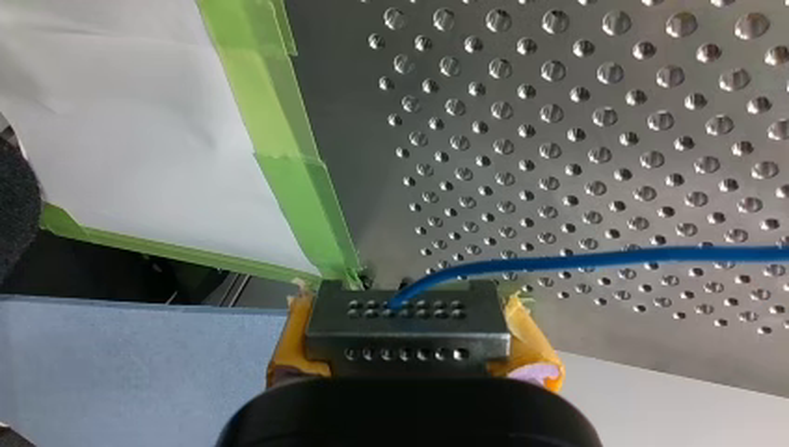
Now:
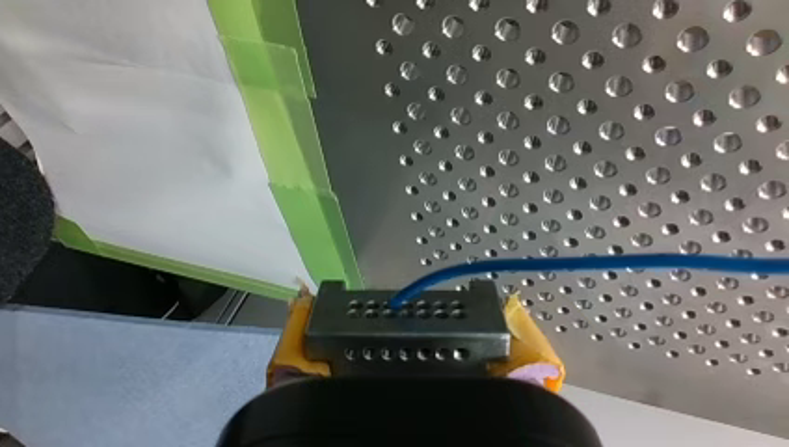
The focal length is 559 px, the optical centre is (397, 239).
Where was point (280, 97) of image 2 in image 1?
[259, 58]
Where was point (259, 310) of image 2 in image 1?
[259, 293]
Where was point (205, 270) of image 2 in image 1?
[197, 252]
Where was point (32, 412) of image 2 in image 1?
[30, 405]
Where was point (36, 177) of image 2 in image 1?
[19, 163]
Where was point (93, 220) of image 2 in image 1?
[80, 205]
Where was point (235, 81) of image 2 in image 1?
[212, 42]
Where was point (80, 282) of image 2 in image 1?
[75, 273]
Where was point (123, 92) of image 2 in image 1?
[99, 63]
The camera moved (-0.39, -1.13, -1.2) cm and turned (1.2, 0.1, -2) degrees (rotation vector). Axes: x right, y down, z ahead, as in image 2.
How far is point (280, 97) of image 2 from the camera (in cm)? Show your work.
Match in image 1: (259, 58)
Lens distortion: small
Without the rotation = (259, 58) rotated by (-1.2, -0.1, 2) degrees = (265, 66)
Shift in y = 66 − 97 = -31 px
Pixels from centre = 66 − 239 = -173 px
Depth = (focal length × move down − pixels from centre × move ahead) ÷ shift = (559 × (-1.13) − (-173) × (-1.2)) ÷ (-31) = (-631.67 − 207.6) ÷ (-31) = -839.27 ÷ (-31) = 27.1 cm
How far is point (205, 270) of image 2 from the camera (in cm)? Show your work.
Match in image 1: (197, 252)
Lens distortion: small
Without the rotation = (197, 252) rotated by (-1.2, -0.1, 2) degrees = (195, 257)
Shift in y = 257 − 270 = -13 px
Pixels from centre = 257 − 239 = 18 px
Depth = (focal length × move down − pixels from centre × move ahead) ÷ shift = (559 × (-1.13) − 18 × (-1.2)) ÷ (-13) = (-631.67 − (-21.6)) ÷ (-13) = -610.07 ÷ (-13) = 46.9 cm
